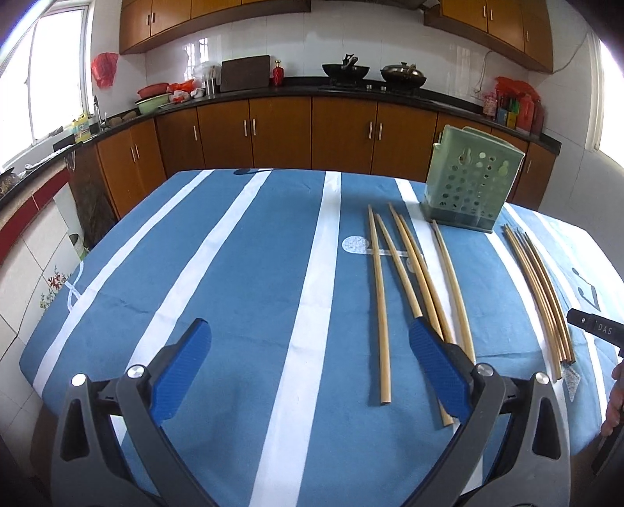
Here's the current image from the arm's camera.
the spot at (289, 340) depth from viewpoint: 17 centimetres.
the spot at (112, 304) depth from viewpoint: 18 centimetres.
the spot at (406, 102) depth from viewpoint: 107 centimetres.
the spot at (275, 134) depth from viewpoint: 129 centimetres.
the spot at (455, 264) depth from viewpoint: 24 centimetres.
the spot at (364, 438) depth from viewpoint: 12 centimetres.
